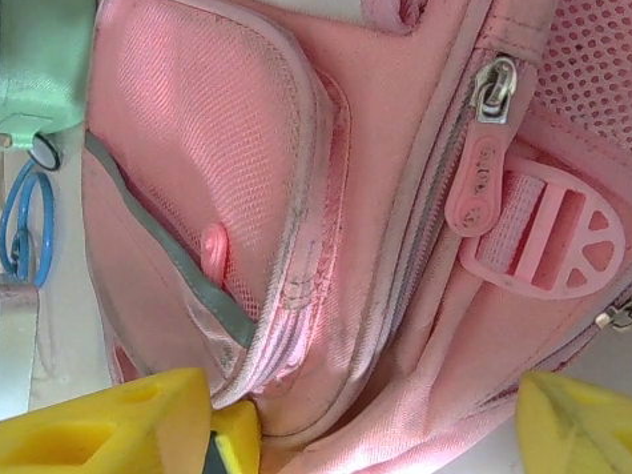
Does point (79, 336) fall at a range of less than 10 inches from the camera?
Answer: no
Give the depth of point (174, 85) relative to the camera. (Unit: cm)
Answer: 21.4 centimeters
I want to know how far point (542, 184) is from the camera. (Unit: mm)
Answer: 125 millimeters
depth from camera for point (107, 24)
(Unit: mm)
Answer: 275 millimeters
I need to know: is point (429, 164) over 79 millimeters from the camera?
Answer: yes
